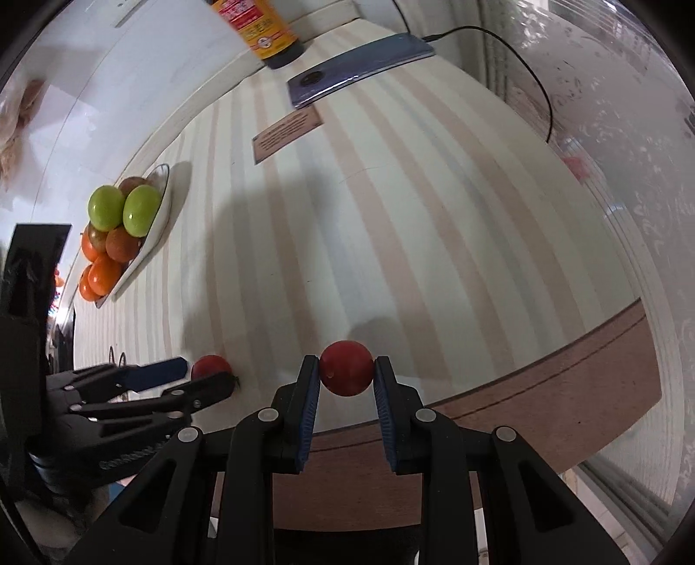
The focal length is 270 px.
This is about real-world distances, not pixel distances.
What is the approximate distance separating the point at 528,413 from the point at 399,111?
22.3cm

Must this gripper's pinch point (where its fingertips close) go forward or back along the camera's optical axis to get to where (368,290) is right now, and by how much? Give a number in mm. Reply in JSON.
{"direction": "forward", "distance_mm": 24}

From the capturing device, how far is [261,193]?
0.207 m

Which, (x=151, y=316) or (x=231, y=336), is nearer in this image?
(x=231, y=336)

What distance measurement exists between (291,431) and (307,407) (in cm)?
1.4

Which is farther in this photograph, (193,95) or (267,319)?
(193,95)

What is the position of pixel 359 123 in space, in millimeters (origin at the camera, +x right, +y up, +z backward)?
(10, 138, -185)

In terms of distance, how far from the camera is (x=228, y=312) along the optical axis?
0.634 ft

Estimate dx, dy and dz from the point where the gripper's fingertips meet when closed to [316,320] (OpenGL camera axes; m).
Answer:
(-0.020, 0.021, -0.033)

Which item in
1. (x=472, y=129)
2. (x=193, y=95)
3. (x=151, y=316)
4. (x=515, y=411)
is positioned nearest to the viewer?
(x=515, y=411)

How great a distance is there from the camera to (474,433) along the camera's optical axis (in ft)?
0.229

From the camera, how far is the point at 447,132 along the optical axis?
154 millimetres

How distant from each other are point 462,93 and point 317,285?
7.58 inches

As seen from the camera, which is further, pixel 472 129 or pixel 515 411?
pixel 472 129

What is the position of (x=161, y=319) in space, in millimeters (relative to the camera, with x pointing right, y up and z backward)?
(-194, -25, -234)

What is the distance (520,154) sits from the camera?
0.132m

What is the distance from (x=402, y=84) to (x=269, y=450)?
0.266 m

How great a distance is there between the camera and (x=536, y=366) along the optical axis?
109mm

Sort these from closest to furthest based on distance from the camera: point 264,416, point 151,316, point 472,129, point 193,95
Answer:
1. point 264,416
2. point 472,129
3. point 151,316
4. point 193,95

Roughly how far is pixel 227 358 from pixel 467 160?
218 millimetres

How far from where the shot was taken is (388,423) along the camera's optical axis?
78 millimetres

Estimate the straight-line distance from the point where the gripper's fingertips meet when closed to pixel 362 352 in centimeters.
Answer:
2.0

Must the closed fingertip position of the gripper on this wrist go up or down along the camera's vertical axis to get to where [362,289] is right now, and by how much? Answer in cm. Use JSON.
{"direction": "up", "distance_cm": 4.0}

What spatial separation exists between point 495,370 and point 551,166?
0.135 m

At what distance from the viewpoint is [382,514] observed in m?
0.120

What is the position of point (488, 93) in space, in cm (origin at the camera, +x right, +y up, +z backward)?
(11.4, 16.1, -14.7)

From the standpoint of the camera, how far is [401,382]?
0.445ft
